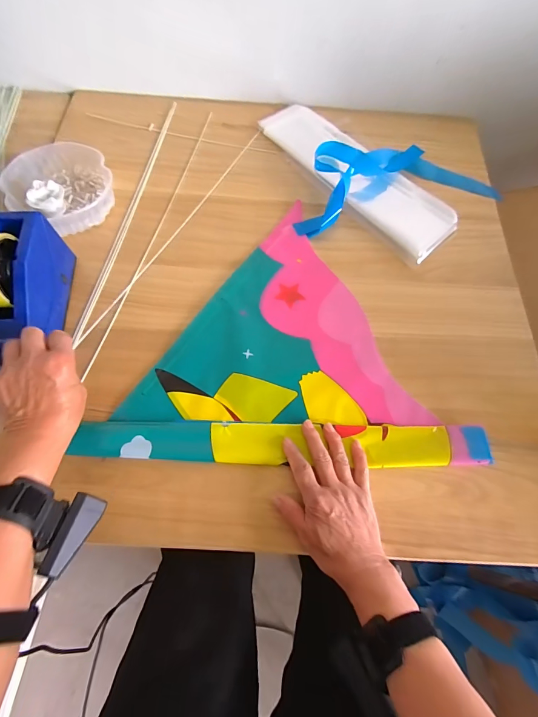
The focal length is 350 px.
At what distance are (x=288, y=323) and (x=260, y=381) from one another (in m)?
0.09

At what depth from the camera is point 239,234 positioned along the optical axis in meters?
0.57

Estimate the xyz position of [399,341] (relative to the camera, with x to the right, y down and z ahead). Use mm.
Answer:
(193, -25, 521)

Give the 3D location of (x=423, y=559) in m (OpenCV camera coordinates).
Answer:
(0.167, 0.217, 0.382)

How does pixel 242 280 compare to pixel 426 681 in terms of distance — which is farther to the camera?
pixel 242 280

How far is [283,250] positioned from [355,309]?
14.5cm

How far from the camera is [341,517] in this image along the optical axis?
0.37m

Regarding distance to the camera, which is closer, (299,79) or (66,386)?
(66,386)

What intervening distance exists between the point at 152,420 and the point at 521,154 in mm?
864

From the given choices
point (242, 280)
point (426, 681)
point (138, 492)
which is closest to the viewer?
point (426, 681)

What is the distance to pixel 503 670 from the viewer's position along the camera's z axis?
71.9 centimetres

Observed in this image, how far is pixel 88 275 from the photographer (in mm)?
521

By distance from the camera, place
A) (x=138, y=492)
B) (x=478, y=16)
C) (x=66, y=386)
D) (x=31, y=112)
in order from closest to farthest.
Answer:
(x=66, y=386), (x=138, y=492), (x=478, y=16), (x=31, y=112)

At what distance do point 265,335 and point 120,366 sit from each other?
197 millimetres

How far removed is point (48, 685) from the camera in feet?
2.49

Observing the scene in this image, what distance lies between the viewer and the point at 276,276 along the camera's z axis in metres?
0.53

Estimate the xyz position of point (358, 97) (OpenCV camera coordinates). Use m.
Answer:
(0.176, -0.509, 0.690)

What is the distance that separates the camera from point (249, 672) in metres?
0.39

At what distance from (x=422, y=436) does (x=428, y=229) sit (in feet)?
1.07

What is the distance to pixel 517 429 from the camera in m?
0.46

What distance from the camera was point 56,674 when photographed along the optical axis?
0.77 meters

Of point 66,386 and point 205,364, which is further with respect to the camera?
point 205,364

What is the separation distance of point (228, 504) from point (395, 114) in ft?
2.51
